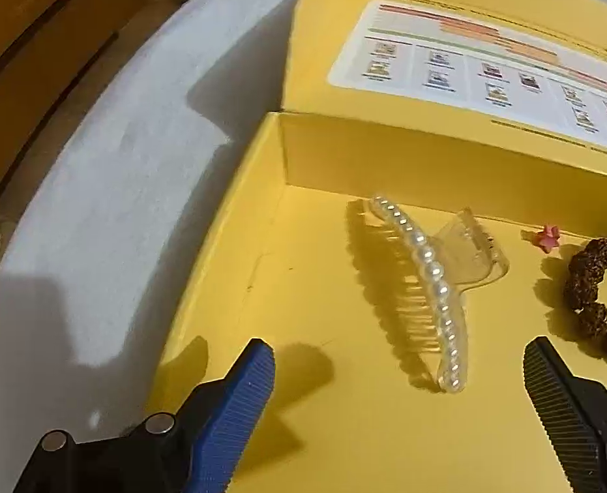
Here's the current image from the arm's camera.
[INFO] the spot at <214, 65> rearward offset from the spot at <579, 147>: 104 millimeters
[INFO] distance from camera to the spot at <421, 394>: 166 millimeters
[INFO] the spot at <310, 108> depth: 193 millimeters
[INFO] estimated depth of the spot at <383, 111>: 191 millimeters
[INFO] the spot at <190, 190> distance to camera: 222 millimeters
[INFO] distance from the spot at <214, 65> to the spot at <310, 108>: 134 millimeters
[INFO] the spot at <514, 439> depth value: 148 millimeters
